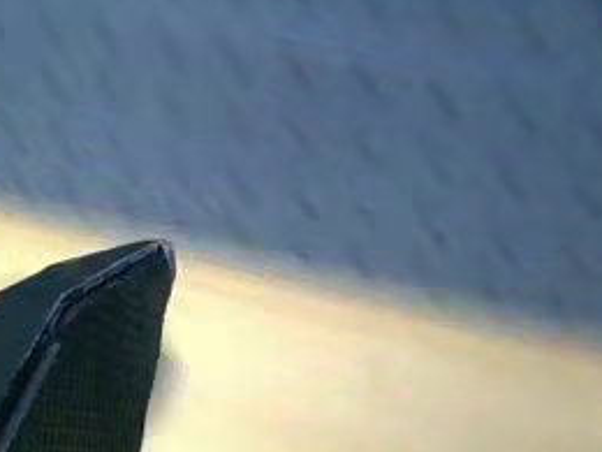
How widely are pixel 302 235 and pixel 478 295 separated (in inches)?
2.68

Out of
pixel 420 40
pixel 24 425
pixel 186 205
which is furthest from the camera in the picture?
pixel 186 205

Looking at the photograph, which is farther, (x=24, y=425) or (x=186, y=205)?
(x=186, y=205)

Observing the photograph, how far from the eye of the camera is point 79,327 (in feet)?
0.256

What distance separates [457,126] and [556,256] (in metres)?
0.057

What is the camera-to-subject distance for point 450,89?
285mm

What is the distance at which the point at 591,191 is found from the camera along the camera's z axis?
285 millimetres

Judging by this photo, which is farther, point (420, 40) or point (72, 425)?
point (420, 40)

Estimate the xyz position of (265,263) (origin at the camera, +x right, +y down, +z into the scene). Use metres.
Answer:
(-0.013, 0.014, 0.354)

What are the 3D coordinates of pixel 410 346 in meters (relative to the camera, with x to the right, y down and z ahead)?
(0.039, 0.042, 0.322)

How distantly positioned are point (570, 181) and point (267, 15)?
0.364ft

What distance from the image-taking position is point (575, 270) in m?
0.303

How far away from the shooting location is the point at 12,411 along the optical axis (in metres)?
0.068

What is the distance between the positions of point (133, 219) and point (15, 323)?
0.965 ft

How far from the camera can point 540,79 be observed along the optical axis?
271 mm

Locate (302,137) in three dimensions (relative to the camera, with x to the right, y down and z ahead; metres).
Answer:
(0.001, -0.031, 0.317)

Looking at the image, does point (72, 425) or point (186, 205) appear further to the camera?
point (186, 205)

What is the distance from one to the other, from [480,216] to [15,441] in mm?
253

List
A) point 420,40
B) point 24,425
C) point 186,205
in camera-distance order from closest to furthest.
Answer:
1. point 24,425
2. point 420,40
3. point 186,205

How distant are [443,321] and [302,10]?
122mm

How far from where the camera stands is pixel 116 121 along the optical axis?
0.345 metres

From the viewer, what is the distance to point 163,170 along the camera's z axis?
34.9cm

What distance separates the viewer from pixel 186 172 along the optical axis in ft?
1.134
